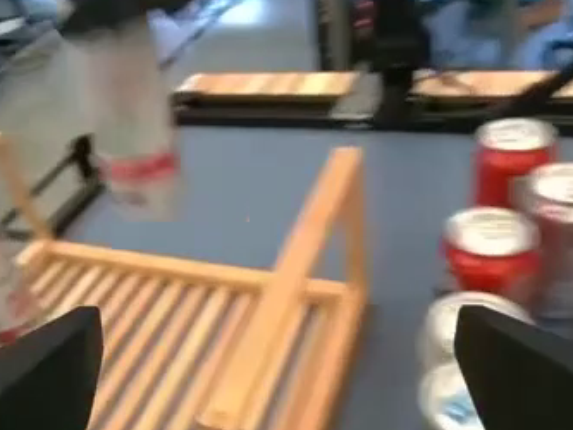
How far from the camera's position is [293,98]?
84.7 cm

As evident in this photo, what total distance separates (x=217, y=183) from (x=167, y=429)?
13.74 inches

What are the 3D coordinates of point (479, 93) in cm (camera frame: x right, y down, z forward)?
(25.7, -16.4, 78.9)

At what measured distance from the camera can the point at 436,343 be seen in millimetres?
339

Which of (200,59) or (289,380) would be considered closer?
(289,380)

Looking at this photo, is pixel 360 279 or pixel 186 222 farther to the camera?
pixel 186 222

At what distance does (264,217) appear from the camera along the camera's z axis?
2.115 ft

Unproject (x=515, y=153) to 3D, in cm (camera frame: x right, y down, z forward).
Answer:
(18.6, -5.0, 48.1)

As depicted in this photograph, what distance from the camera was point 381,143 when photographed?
743mm

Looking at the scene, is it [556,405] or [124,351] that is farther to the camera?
[124,351]

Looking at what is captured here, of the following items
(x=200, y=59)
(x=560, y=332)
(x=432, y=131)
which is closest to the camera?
(x=560, y=332)

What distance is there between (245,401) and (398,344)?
247mm

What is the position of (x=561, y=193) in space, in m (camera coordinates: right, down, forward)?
(0.201, -0.015, 0.434)

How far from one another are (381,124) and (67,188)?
436 mm

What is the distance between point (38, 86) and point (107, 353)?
3167 mm

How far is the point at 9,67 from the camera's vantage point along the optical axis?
3.508 m

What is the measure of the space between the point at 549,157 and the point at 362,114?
0.325 m

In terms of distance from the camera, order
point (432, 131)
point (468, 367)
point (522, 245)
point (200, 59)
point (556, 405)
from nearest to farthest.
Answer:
point (556, 405) → point (468, 367) → point (522, 245) → point (432, 131) → point (200, 59)

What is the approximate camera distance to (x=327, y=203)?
375 mm

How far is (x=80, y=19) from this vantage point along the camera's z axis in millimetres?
292

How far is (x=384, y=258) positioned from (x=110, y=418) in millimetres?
303

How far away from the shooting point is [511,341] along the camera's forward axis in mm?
92

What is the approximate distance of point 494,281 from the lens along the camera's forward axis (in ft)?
1.286
